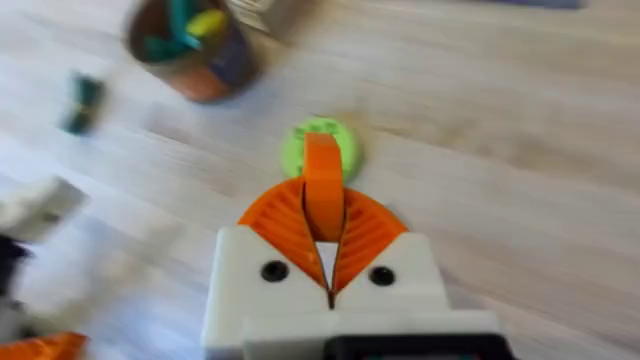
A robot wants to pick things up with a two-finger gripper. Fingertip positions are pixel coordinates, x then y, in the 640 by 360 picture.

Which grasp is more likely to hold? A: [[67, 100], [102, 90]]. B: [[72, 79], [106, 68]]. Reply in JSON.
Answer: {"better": "A", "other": "slips"}

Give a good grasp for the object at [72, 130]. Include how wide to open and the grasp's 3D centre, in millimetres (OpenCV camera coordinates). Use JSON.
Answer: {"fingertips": [[63, 100], [101, 107]], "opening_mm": 81, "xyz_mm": [-372, -109, 561]}

